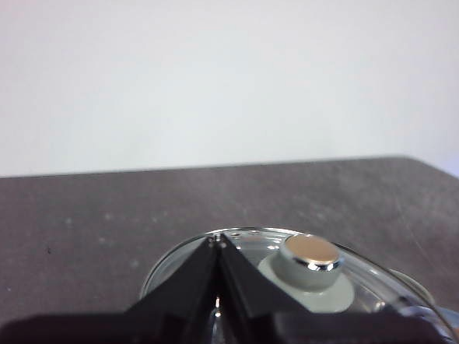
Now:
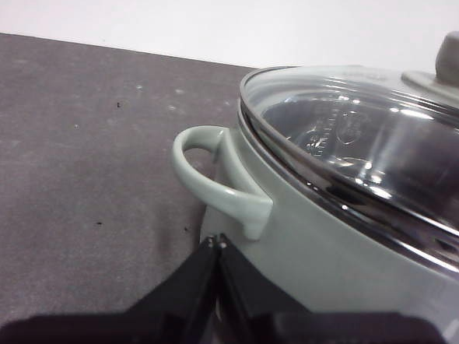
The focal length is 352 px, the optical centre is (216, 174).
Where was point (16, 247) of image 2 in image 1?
out of view
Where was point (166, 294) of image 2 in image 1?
on the gripper
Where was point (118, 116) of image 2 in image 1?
[49, 265]
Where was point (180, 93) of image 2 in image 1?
[109, 218]
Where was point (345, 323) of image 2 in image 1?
on the gripper
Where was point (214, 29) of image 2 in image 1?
[135, 143]
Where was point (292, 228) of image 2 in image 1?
out of view
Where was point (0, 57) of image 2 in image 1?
out of view
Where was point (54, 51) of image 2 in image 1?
out of view
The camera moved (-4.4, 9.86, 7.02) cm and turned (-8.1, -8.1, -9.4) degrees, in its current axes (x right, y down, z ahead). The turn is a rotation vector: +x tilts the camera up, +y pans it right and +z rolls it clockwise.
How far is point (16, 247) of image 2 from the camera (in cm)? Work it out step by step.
Same point in image 1: out of view, so can't triangulate
Estimated depth ≈ 26.2 cm
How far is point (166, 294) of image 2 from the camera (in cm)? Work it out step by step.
Same point in image 1: it moves with the camera, so can't triangulate
Estimated depth ≈ 8.7 cm
